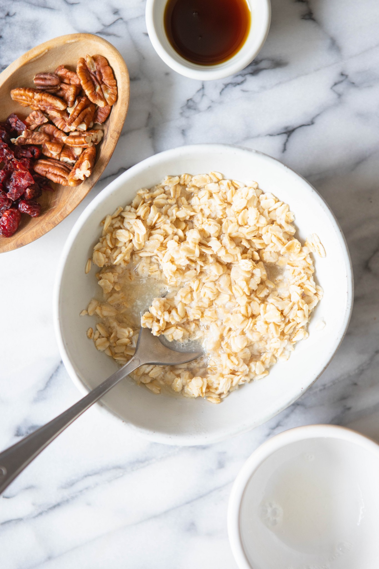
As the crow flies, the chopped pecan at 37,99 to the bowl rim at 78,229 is 9 centimetres.
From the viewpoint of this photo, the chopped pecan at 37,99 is 34 centimetres away.
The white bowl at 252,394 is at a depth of 32 centimetres.
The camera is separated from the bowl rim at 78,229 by 30 centimetres.
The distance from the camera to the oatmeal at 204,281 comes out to 32 centimetres.
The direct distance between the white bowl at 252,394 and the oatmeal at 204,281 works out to 7 centimetres.
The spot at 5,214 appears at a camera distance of 34 centimetres.
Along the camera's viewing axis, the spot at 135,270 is 32 centimetres out.
